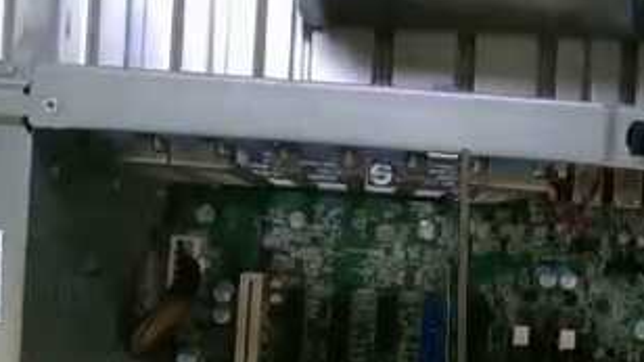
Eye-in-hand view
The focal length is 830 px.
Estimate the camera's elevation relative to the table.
~0.393 m
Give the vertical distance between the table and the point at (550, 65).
~0.000 m
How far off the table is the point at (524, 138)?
~0.169 m
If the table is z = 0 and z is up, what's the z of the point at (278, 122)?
~0.169 m
